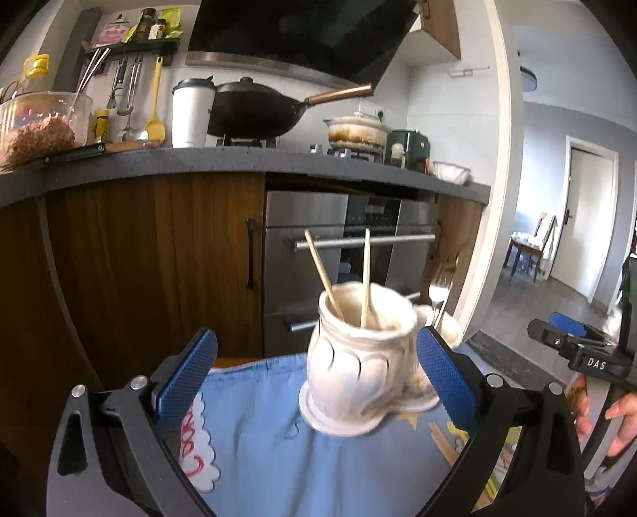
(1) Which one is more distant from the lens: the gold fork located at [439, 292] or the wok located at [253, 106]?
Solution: From the camera's viewpoint, the farther of the gold fork located at [439, 292] and the wok located at [253, 106] is the wok.
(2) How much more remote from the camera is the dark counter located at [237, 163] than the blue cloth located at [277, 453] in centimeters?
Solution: Behind the blue cloth located at [277, 453], at a greater camera distance, sits the dark counter located at [237, 163], by 21 cm.
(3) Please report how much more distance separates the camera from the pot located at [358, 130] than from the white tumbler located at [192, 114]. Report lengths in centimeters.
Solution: In this image, the pot located at [358, 130] is behind the white tumbler located at [192, 114] by roughly 44 cm.
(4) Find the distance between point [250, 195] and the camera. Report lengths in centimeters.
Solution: Point [250, 195] has a depth from the camera of 46 cm.
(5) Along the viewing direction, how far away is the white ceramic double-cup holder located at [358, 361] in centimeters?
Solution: Along the camera's viewing axis, the white ceramic double-cup holder located at [358, 361] is 18 cm out.
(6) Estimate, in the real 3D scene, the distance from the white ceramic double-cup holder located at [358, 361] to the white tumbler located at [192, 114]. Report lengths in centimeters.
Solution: Measured in 3D, the distance from the white ceramic double-cup holder located at [358, 361] to the white tumbler located at [192, 114] is 45 cm.
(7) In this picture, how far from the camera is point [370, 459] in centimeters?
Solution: Point [370, 459] lies at roughly 19 cm from the camera.
